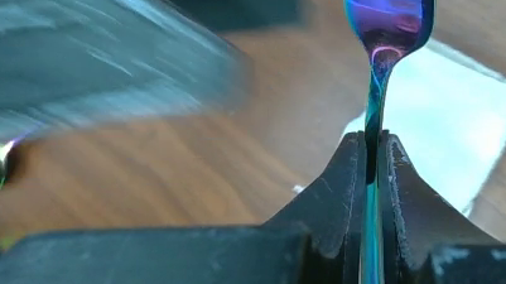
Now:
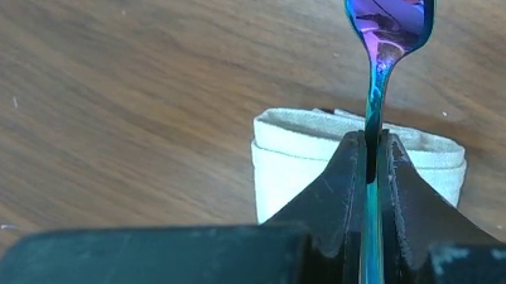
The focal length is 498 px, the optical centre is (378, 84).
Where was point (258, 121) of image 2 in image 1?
hidden
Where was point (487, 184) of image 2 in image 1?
out of view
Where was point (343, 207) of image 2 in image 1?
on the gripper
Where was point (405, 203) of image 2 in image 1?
on the gripper
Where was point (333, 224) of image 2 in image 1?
on the gripper
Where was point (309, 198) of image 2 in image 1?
on the gripper
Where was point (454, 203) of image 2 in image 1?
out of view
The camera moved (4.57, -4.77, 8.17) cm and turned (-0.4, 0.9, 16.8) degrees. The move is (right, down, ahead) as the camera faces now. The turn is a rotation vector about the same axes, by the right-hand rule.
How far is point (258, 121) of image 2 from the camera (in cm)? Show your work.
Match in image 1: hidden, so can't triangulate
Depth ≈ 20.2 cm
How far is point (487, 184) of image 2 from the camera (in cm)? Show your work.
Match in image 1: out of view, so can't triangulate
Depth ≈ 21.7 cm
